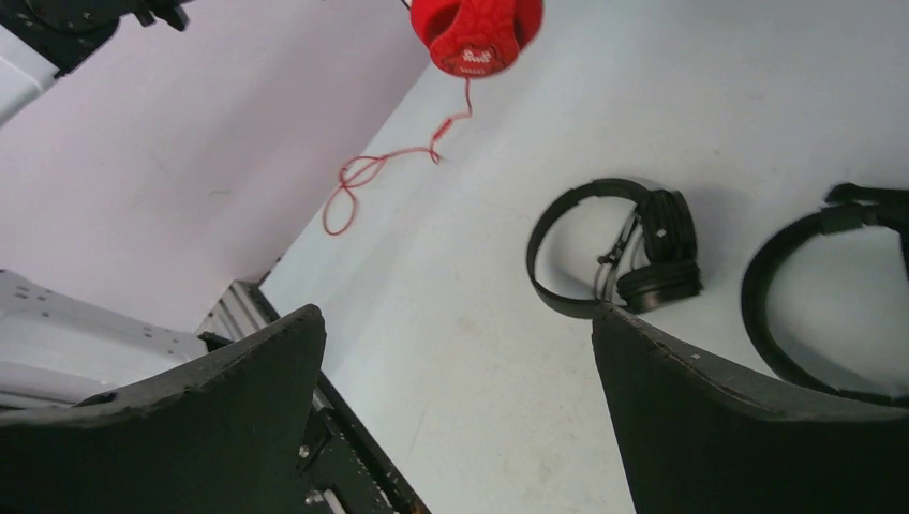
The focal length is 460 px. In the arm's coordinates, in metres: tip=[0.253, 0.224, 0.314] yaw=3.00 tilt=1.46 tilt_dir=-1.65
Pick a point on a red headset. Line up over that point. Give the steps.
Red headset: pixel (475, 32)
Spot straight below the gripper: (656, 451)
Gap right in the picture ≈ -0.006 m
Gap up in the picture ≈ 0.207 m
Picture right, in the arm's axes = (cos(yaw), sin(yaw)) = (cos(3.00), sin(3.00)) = (-0.990, 0.141)
Picture up, in the arm's axes = (-sin(yaw), cos(yaw)) = (-0.141, -0.990)
Move = gap right × picture right + gap up × picture up = -0.006 × (-0.990, 0.141) + 0.207 × (-0.141, -0.990) = (-0.023, -0.206) m
Goal = tip + move = (0.253, 0.224) + (-0.023, -0.206) = (0.230, 0.018) m
Distance to move = √((-0.023)² + (-0.206)²) = 0.207 m
Lined up already (within 0.02 m)? 0.207 ≥ 0.02, so no
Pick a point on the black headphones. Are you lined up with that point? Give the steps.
Black headphones: pixel (660, 283)
Spot straight below the gripper: (656, 451)
Gap right in the picture ≈ 0.041 m
Gap up in the picture ≈ 0.116 m
Picture right, in the arm's axes = (cos(yaw), sin(yaw)) = (cos(3.00), sin(3.00)) = (-0.990, 0.141)
Picture up, in the arm's axes = (-sin(yaw), cos(yaw)) = (-0.141, -0.990)
Move = gap right × picture right + gap up × picture up = 0.041 × (-0.990, 0.141) + 0.116 × (-0.141, -0.990) = (-0.057, -0.109) m
Goal = tip + move = (0.253, 0.224) + (-0.057, -0.109) = (0.196, 0.115) m
Distance to move = √((-0.057)² + (-0.109)²) = 0.123 m
Lined up (within 0.02 m)? 0.123 ≥ 0.02, so no
